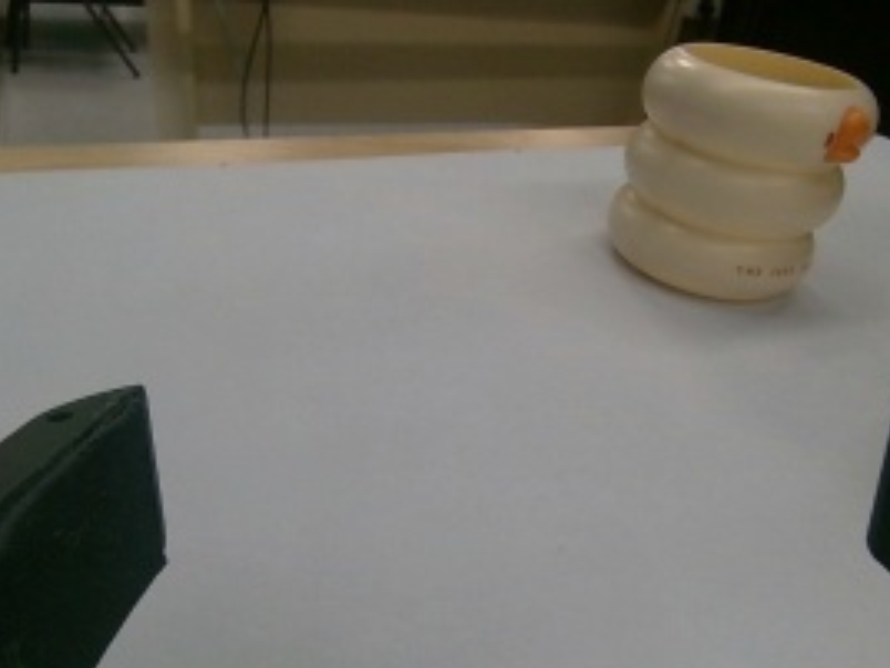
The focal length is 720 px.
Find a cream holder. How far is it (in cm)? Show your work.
Position in the image: (762, 117)
Edge pixels: (628, 143), (839, 201)
Apparent size = √((839 − 628)² + (201 − 143)²) = 219 px
True size ≈ 9.8 cm
Distance = focal length × true size / apparent size = 720 × 9.8 / 219 = 32.2 cm
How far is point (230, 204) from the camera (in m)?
0.370
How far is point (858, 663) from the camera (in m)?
0.191
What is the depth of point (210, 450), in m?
0.224
